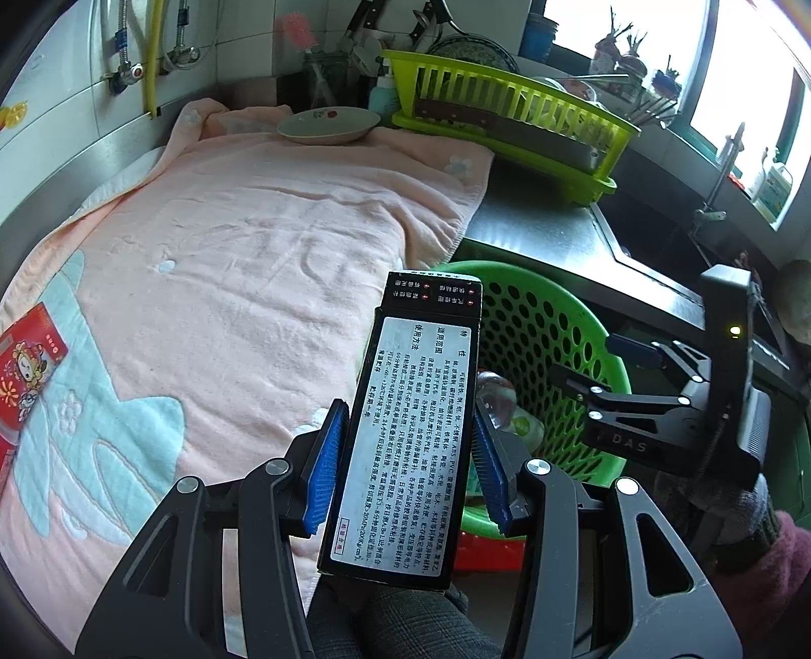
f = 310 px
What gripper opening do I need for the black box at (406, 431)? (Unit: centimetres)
4.1
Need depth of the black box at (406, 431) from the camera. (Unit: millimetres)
99
